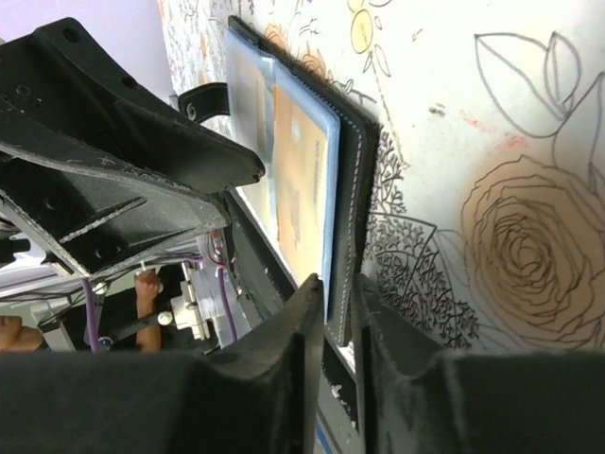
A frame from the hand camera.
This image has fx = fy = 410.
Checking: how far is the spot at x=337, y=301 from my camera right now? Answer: Approximately 164mm
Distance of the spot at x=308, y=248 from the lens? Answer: Approximately 173mm
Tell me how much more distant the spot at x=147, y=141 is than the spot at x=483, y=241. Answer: Approximately 124mm
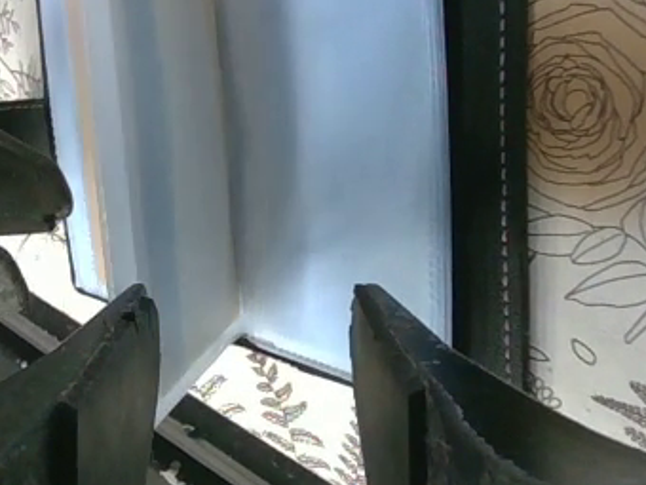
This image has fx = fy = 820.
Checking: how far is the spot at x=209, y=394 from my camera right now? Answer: Approximately 236mm
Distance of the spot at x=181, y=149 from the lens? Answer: Approximately 180mm
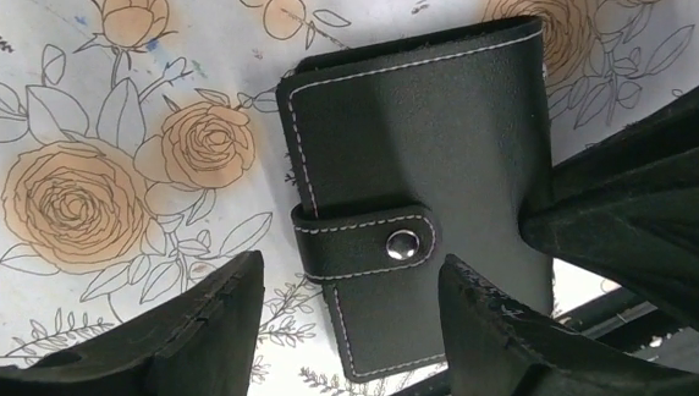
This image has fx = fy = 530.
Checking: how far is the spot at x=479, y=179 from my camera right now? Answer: Approximately 152mm
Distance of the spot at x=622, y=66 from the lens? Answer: Approximately 170mm
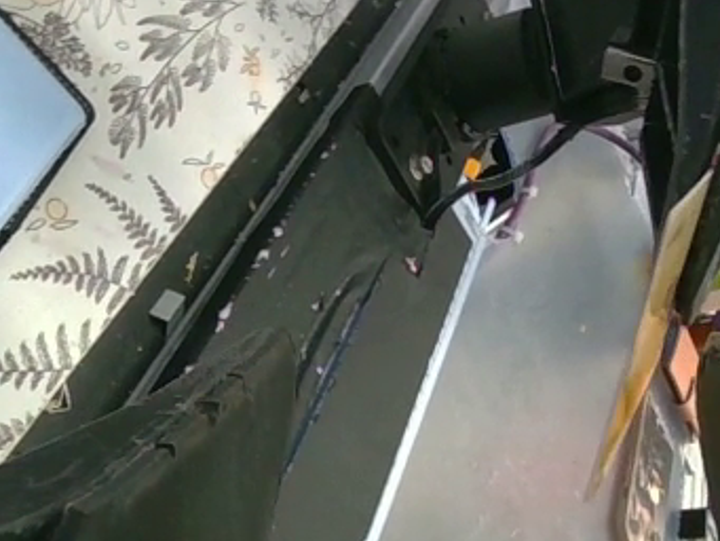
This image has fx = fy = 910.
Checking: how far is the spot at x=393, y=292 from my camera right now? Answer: Approximately 453mm
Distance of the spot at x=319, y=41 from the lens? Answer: Approximately 447mm
